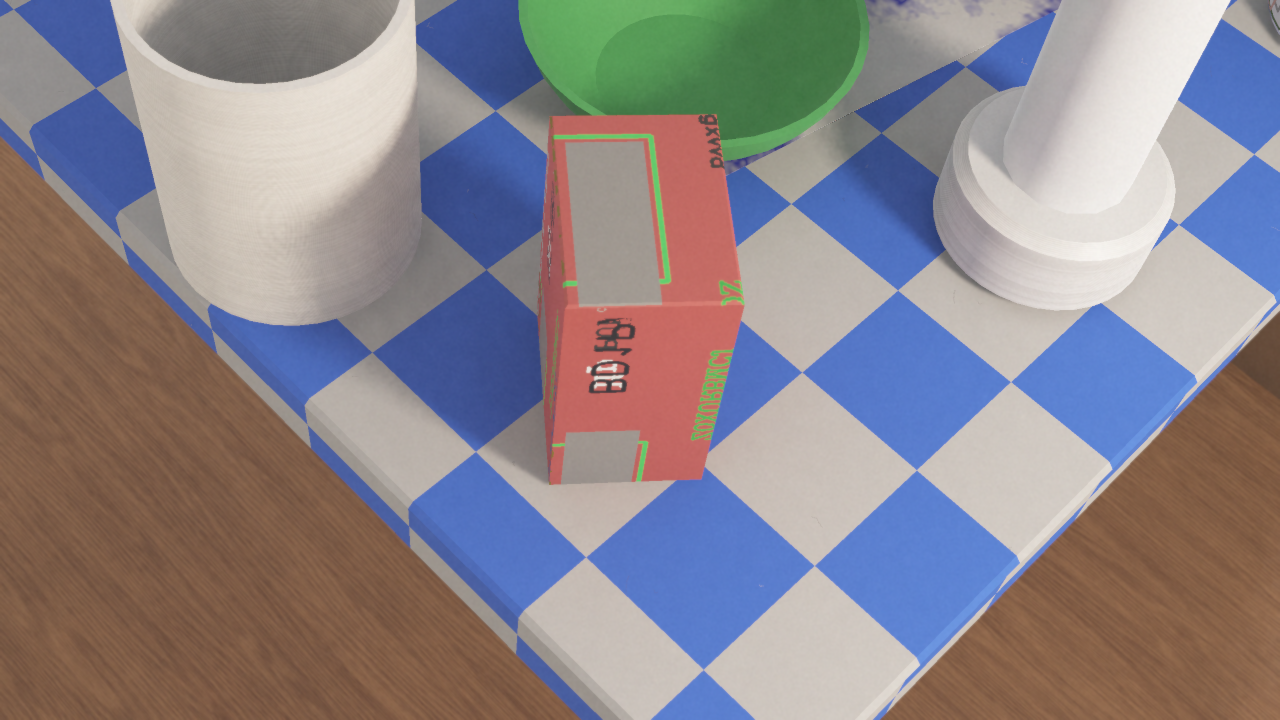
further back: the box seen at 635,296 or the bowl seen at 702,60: the bowl
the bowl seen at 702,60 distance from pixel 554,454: 6.9 in
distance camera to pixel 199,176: 18.2 in
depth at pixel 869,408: 20.5 in
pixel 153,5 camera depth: 18.7 in
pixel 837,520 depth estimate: 19.6 in
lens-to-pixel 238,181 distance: 18.1 in
